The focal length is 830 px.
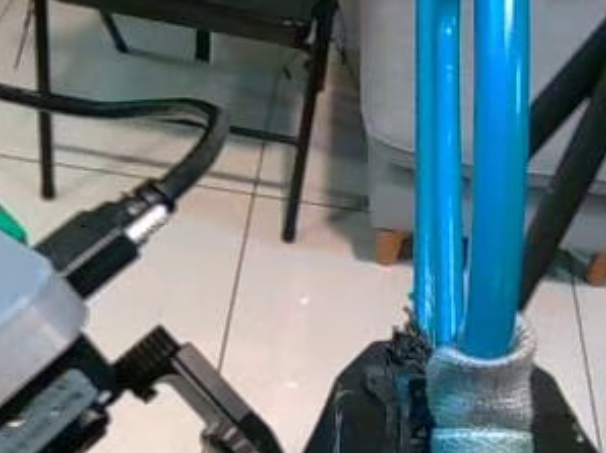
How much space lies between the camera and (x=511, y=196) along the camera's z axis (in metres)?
0.069

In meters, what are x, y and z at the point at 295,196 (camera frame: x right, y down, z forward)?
(-0.008, -0.044, 1.233)

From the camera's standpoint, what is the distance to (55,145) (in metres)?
1.349

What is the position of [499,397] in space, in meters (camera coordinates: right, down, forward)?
(0.018, 0.016, 0.073)

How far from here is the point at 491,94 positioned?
0.065 metres

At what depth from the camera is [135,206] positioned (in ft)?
0.799

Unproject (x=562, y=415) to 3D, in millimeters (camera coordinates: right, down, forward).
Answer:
(27, 20, 84)

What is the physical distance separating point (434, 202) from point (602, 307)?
4.019 ft

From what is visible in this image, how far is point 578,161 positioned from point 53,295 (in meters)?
0.277

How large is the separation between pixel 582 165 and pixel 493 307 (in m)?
0.326

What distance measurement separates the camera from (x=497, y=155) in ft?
0.222

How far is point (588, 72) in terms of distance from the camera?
37.0cm

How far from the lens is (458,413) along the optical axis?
2.91 inches

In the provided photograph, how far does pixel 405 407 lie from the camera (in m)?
0.080

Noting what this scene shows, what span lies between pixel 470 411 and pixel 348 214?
4.133ft

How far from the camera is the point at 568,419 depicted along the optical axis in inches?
3.28
